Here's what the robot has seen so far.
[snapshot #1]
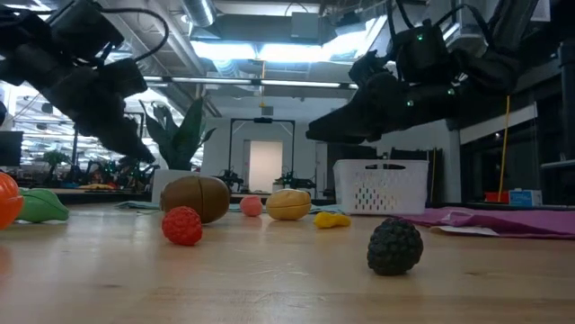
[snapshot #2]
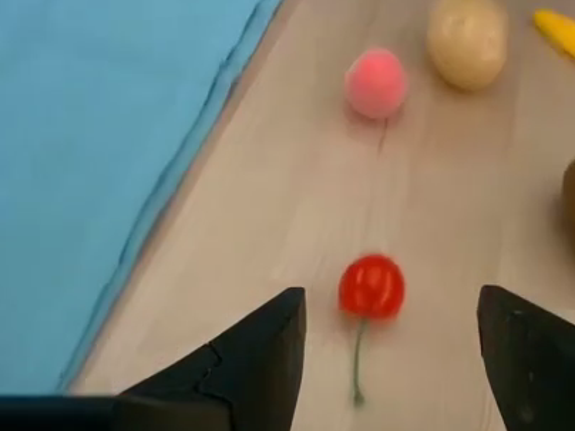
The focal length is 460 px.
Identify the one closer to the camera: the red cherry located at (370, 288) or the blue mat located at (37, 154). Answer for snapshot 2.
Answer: the red cherry
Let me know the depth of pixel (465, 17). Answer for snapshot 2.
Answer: 0.231m
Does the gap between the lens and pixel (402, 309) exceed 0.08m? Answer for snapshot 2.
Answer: yep
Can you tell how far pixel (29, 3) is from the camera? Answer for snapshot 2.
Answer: 0.261m
